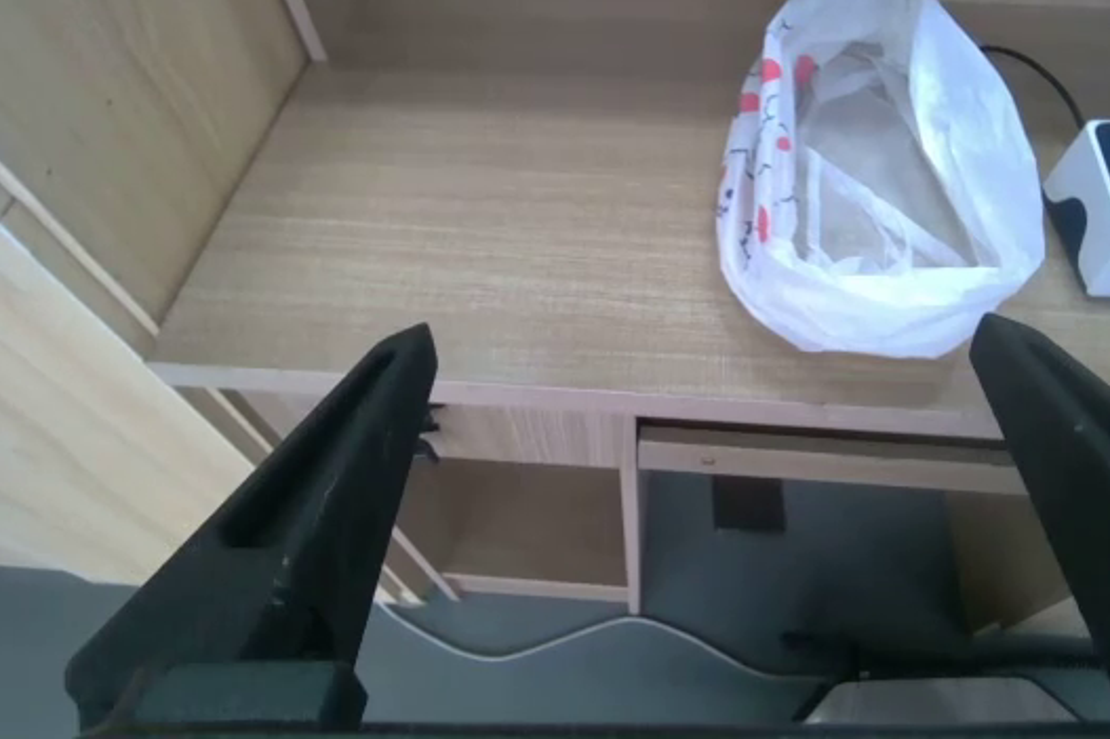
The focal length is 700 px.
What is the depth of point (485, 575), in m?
0.928
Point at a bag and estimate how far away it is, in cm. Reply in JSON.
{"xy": [868, 192], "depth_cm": 50.4}
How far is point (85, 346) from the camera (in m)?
0.442
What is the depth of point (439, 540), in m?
0.896
